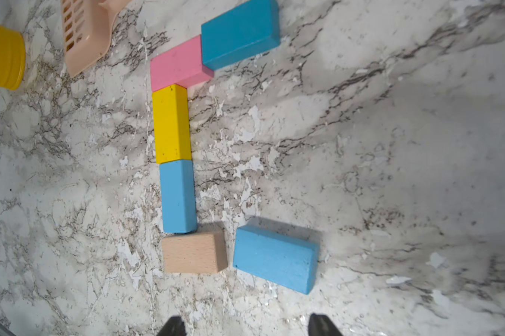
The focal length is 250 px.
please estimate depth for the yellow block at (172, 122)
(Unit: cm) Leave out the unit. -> 21.5
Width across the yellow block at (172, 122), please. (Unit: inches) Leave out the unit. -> 1.3
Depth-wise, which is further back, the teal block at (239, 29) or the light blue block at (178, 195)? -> light blue block
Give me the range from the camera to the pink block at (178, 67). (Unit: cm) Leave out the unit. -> 20.9
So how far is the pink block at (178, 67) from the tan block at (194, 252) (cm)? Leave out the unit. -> 14.4
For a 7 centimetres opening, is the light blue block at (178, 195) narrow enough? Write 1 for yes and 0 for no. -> 1
